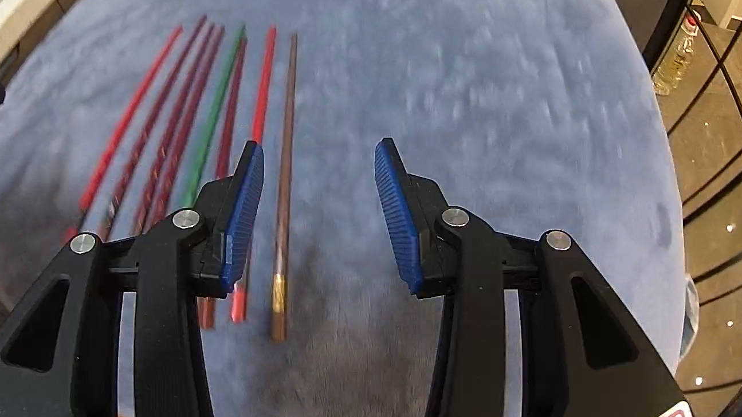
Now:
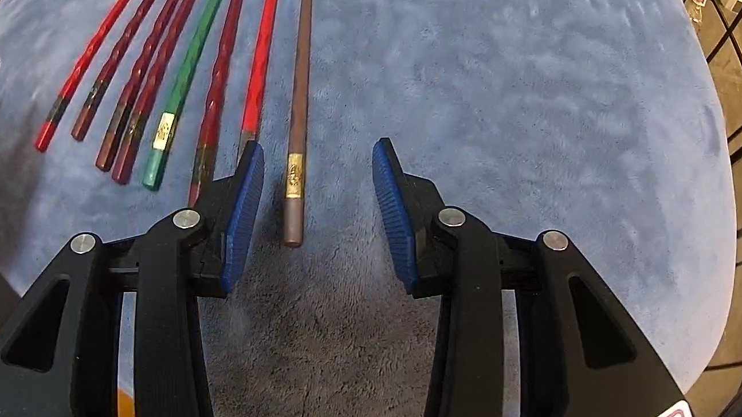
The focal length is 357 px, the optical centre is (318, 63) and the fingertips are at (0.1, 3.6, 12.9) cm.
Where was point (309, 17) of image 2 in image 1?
[289, 154]
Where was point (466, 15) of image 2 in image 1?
[428, 148]
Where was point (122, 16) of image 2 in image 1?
[129, 135]
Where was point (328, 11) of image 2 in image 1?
[307, 147]
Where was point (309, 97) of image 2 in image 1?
[289, 229]
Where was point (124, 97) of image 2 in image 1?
[138, 220]
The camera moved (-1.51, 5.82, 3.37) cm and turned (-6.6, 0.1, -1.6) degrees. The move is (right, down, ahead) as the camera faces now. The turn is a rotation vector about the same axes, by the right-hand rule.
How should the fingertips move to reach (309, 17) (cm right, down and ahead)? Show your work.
Match in image 1: (289, 154)
Lens distortion: small
Corrected for the turn = (289, 154) rotated by (6.6, -0.1, 1.6) degrees = (287, 110)
Disparity in y = 110 − 17 = 93 px
Pixels from centre = 110 − 63 = 47 px
Depth = (focal length × move down − pixels from centre × move ahead) ÷ disparity = (357 × 5.82 − 47 × 3.37) ÷ 93 = (2077.74 − 158.39) ÷ 93 = 1919.35 ÷ 93 = 20.6 cm
Right of the camera = (x − centre x) × depth ÷ focal length = (309 − 318) × 20.6 ÷ 357 = -0.5 cm
Down from the camera = (y − centre y) × depth ÷ focal length = (17 − 63) × 20.6 ÷ 357 = -2.7 cm
Offset = (right, down, depth) − fingertips = (-0.5, -2.7, 20.6) − (0.1, 3.6, 12.9) = (-0.6, -6.3, 7.7) cm
Would the fingertips close on that exact spot? no
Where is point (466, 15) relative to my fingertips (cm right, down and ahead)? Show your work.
Match in image 1: (428, 148)
Lens distortion: too large to triangulate
Estimated depth ≈ 18.7 cm
Right of the camera ≈ 8.3 cm
Down from the camera ≈ -2.7 cm
Offset = (right, down, depth) − fingertips = (8.3, -2.7, 18.7) − (0.1, 3.6, 12.9) = (8.2, -6.3, 5.8) cm
Would the fingertips close on that exact spot? no
